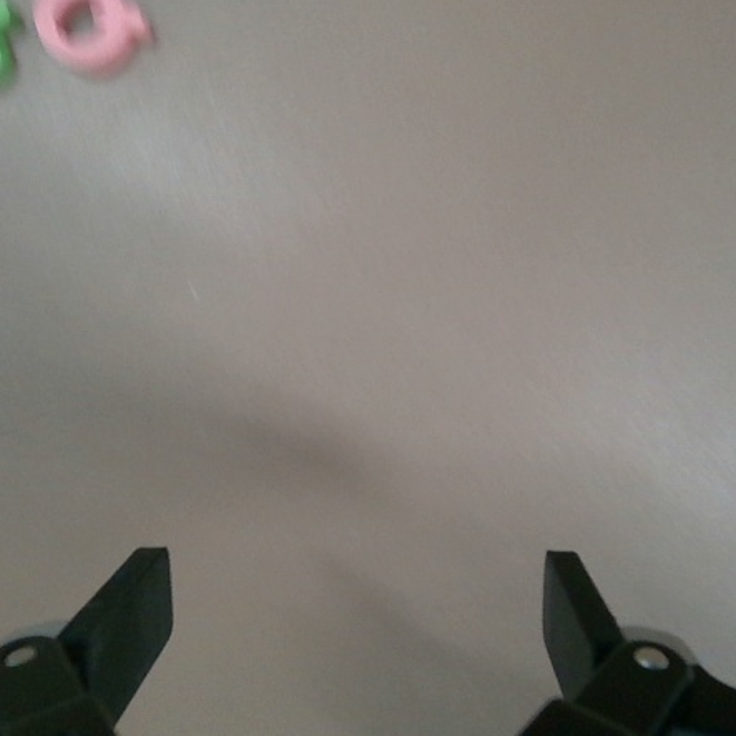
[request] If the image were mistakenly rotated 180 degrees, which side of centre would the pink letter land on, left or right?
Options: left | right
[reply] right
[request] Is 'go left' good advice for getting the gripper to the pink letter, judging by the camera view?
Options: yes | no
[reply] yes
